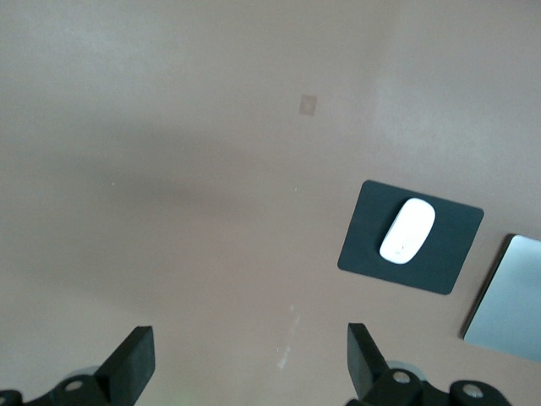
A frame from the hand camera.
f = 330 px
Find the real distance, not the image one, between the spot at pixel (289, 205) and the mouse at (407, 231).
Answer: 19.6 cm
